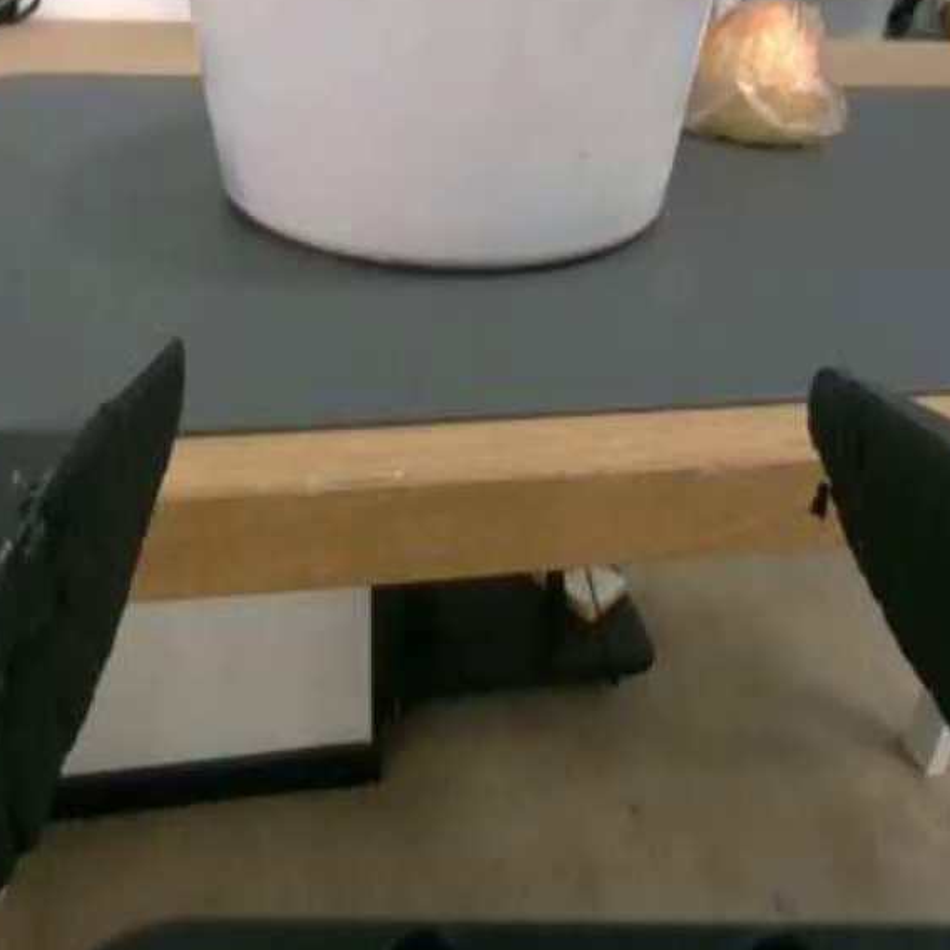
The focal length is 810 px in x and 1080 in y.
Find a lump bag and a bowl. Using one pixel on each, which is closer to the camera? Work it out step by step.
Lump bag: pixel (761, 71), depth ≈ 44.0 cm
Bowl: pixel (444, 56), depth ≈ 26.1 cm
Compare the depths: 26.1 < 44.0
Closer: bowl
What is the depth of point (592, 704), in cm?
127.7
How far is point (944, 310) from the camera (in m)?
0.291
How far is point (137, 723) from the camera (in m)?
1.088
